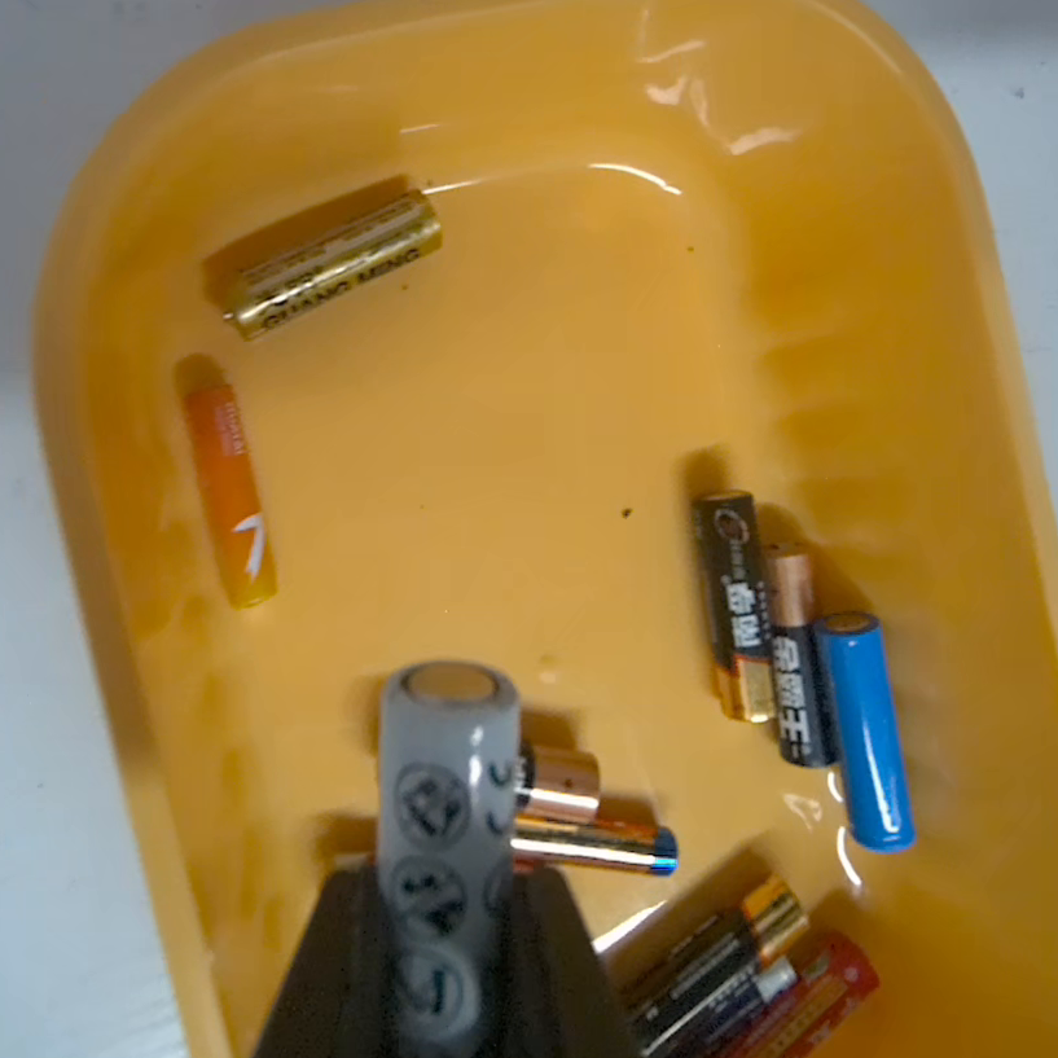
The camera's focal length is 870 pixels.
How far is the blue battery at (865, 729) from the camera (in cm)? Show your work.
Real span ~ 5.2 cm
Opposite edges: (845, 613), (886, 852)
Span in the image = sqrt((886 - 845)**2 + (852 - 613)**2) = 242 px
Distance = focal length * real span / span in the image = 870 * 5.2 / 242 = 18.7 cm
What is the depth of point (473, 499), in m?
0.200
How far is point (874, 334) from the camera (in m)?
0.183
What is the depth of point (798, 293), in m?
0.201
